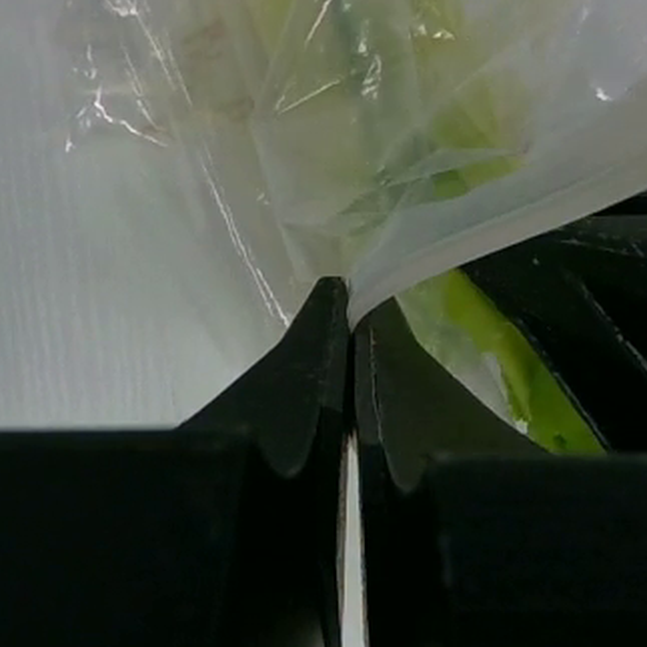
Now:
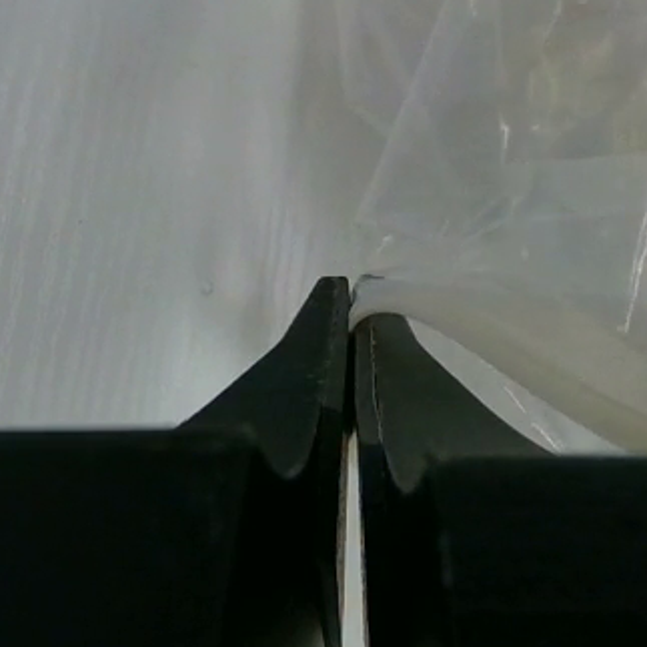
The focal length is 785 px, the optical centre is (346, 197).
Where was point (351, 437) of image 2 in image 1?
on the gripper
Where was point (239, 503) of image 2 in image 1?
on the gripper
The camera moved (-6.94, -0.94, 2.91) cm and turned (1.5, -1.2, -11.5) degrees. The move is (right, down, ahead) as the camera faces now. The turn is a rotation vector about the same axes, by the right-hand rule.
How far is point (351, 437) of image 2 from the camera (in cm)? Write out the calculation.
Match in image 1: it moves with the camera, so can't triangulate
Depth by eye ≈ 10.1 cm
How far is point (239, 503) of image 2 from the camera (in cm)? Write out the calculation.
Match in image 1: it moves with the camera, so can't triangulate
Depth by eye ≈ 3.7 cm
